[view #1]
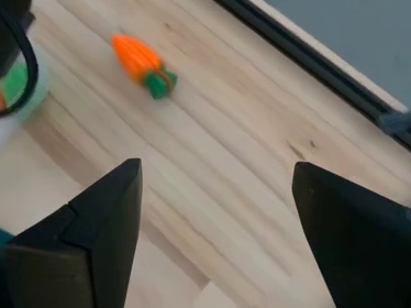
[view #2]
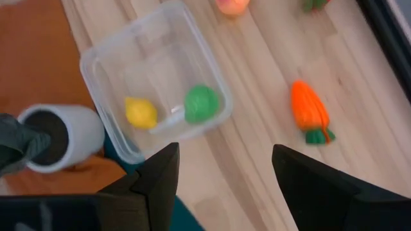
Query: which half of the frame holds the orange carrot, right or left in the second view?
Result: right
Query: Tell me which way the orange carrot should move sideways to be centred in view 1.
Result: right
